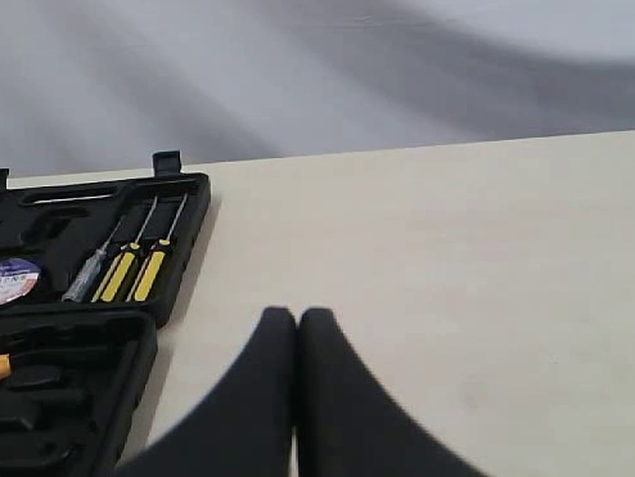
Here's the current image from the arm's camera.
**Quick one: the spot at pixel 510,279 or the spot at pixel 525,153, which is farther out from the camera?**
That's the spot at pixel 525,153.

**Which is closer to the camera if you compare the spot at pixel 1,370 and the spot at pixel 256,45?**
The spot at pixel 1,370 is in front.

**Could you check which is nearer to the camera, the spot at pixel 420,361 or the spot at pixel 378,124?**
The spot at pixel 420,361, I think.

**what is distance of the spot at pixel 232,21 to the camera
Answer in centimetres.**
Roughly 80.6 cm from the viewpoint.

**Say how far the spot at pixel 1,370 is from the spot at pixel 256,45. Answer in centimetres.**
It's about 55.5 cm.

